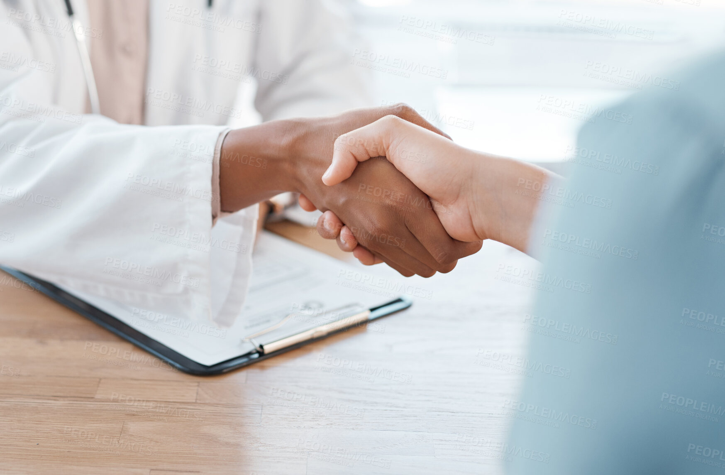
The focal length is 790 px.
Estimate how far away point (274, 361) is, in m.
0.58
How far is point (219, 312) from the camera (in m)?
0.62
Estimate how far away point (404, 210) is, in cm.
65.0
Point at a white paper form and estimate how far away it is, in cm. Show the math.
Pixel: (264, 301)
Opposite edges: (64, 289), (365, 275)
Size in pixels = √((365 − 64)² + (289 − 275)²) = 301 px
Physical size ≈ 25.0 cm
Distance = focal length × physical size ÷ size in pixels = 790 × 25.0 ÷ 301 = 65.6 cm
